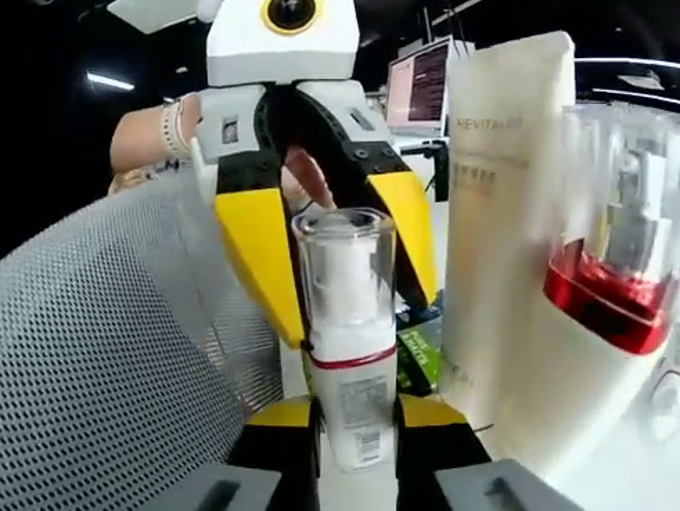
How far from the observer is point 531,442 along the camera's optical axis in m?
0.063

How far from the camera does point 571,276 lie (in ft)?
0.168

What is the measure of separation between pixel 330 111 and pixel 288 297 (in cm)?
8.9

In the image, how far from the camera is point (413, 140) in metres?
0.542

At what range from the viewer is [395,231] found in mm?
84

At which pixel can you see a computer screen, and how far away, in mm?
(418, 86), 610 mm

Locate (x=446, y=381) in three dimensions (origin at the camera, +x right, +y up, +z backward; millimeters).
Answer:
(48, -57, -118)

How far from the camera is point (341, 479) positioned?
120mm

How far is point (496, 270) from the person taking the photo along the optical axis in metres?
0.079

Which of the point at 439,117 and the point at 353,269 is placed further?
the point at 439,117

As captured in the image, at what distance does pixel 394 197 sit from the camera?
9.4 cm

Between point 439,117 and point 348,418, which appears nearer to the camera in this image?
point 348,418

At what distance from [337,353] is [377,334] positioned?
13 millimetres

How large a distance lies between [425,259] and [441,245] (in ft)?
1.041

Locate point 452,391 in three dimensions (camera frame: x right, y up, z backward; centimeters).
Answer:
(4.9, -6.1, -11.3)

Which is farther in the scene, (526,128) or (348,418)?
(348,418)

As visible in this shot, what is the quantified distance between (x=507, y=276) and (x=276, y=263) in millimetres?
66

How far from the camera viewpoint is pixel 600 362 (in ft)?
0.135
